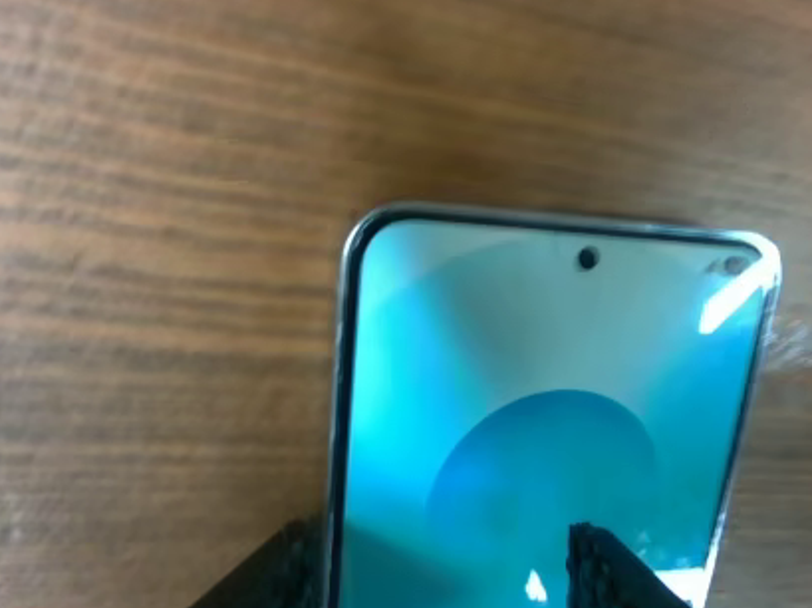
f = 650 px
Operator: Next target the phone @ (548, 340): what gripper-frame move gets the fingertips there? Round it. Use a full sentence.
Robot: For the tool tip to get to the phone, move it 1 in right, 1 in up and 1 in forward.
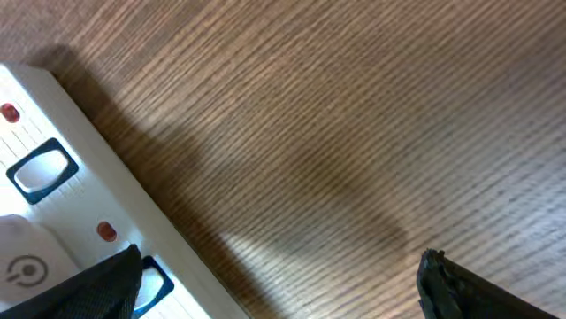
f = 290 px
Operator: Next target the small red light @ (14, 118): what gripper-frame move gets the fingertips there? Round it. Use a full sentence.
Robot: For the tool tip to get to the small red light @ (14, 118), move it 4 in left, 2 in up and 1 in forward.
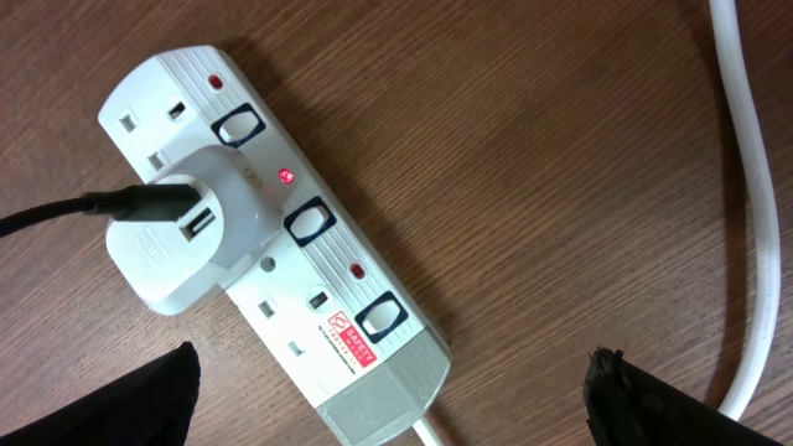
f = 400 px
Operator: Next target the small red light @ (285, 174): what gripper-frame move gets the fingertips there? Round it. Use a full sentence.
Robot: For the tool tip to get to the small red light @ (285, 174), move it 2 in left, 1 in up and 4 in forward.
